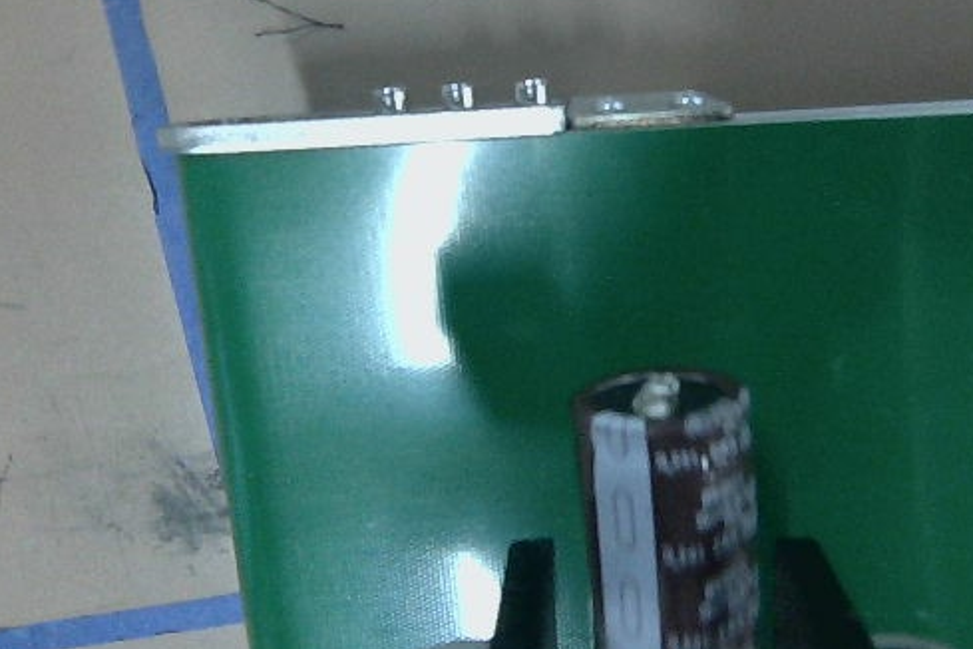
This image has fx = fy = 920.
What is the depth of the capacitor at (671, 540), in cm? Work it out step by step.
Physical size ~ 3.0 cm
Edges: (590, 546), (754, 534)
Size in pixels = sqrt((754 - 590)**2 + (546 - 534)**2) = 164 px
Depth = focal length * physical size / size in pixels = 920 * 3.0 / 164 = 16.8 cm
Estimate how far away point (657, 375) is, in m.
0.17
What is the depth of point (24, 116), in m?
0.25
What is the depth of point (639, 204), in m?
0.19
